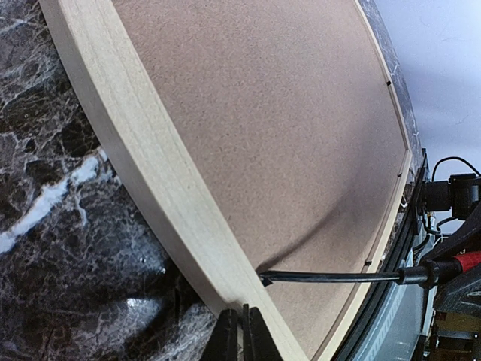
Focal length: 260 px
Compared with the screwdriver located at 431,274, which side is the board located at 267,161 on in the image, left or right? left
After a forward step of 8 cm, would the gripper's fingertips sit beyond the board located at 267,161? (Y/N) Y
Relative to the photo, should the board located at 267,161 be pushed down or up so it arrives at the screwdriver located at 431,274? down
